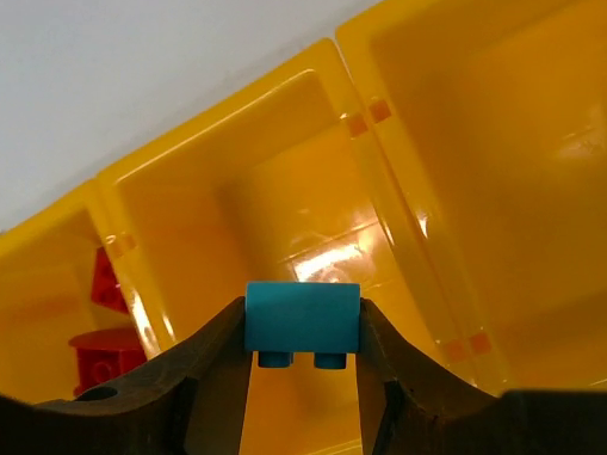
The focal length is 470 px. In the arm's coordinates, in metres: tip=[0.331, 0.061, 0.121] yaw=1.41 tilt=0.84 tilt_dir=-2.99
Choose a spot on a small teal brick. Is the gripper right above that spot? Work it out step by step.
Small teal brick: pixel (302, 317)
Going straight down, the gripper lands at: (303, 311)
Error right in the image ~ 0.006 m
Error up in the image ~ 0.002 m
Image right, in the arm's axes = (cos(yaw), sin(yaw)) = (cos(1.41), sin(1.41)) = (0.160, 0.987)
Image up, in the arm's axes = (-sin(yaw), cos(yaw)) = (-0.987, 0.160)
Move = error right * image right + error up * image up = 0.006 * (0.160, 0.987) + 0.002 * (-0.987, 0.160) = (-0.001, 0.006) m
Target = tip + move = (0.331, 0.061) + (-0.001, 0.006) = (0.330, 0.067) m
Length of the move = sqrt((-0.001)**2 + 0.006**2) = 0.006 m
Lined up (within 0.02 m)? 0.006 < 0.02, so yes
